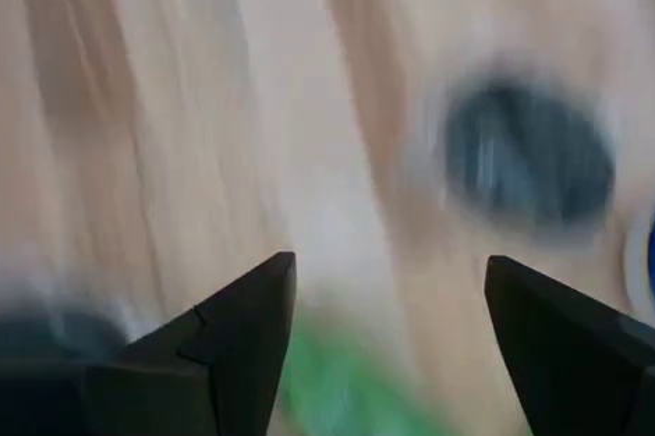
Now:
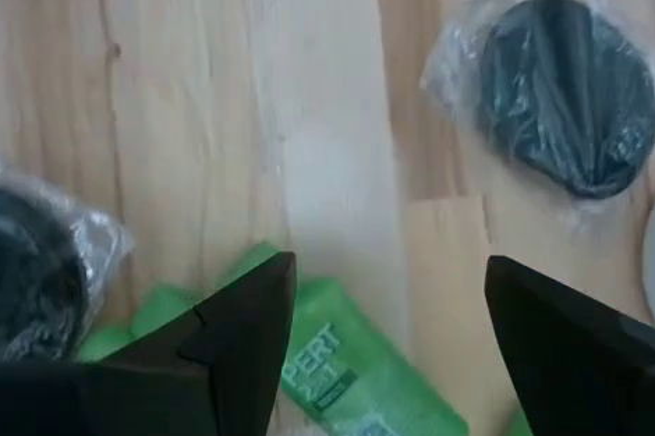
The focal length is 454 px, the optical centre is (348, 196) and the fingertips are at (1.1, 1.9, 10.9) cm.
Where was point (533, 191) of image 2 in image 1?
[512, 234]
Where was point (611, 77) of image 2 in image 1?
[560, 134]
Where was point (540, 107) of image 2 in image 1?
[503, 162]
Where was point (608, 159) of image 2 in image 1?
[572, 190]
